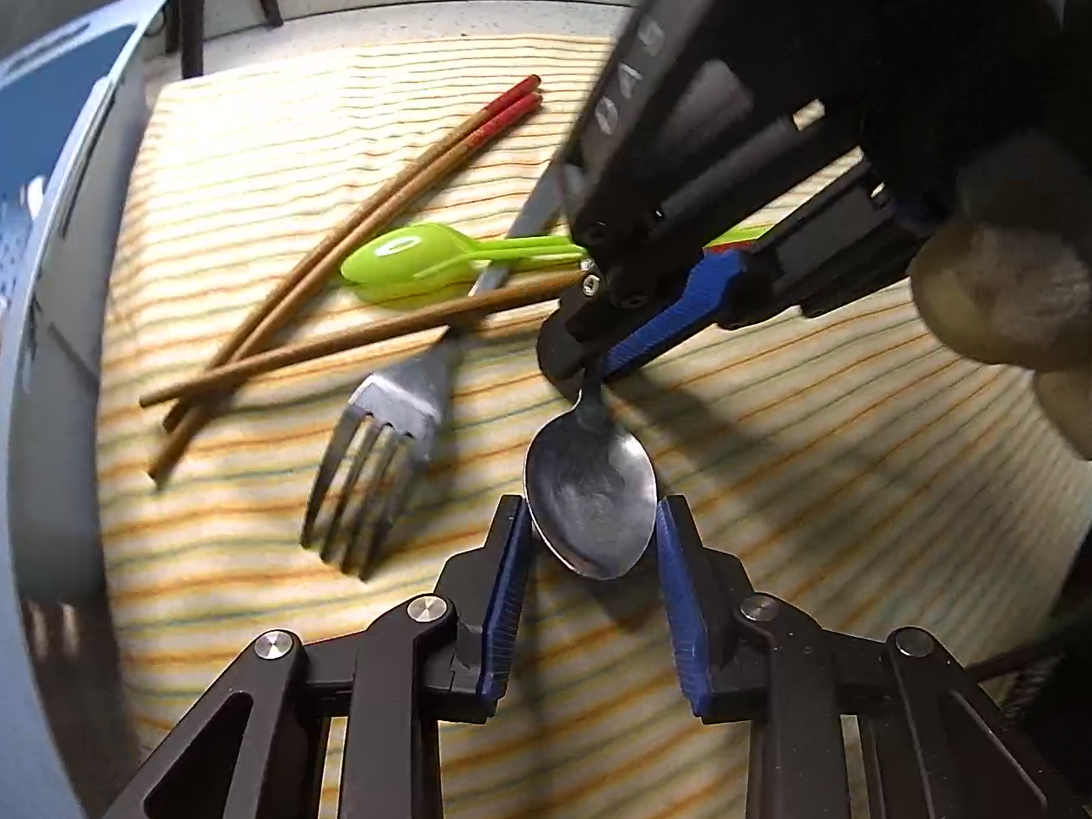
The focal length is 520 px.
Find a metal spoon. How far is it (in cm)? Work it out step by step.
Pixel: (591, 487)
Edges: (545, 425), (639, 559)
Size in pixels = sqrt((639 - 545)^2 + (559 - 425)^2) = 164 px
Real size ≈ 4.0 cm
Depth = focal length * real size / size in pixels = 520 * 4.0 / 164 = 12.7 cm
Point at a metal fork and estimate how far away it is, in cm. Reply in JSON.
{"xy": [399, 406], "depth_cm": 12.2}
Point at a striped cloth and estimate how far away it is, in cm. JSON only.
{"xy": [881, 479], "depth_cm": 16.0}
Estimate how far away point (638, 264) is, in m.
0.100
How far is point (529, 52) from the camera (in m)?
0.244
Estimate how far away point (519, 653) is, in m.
0.108
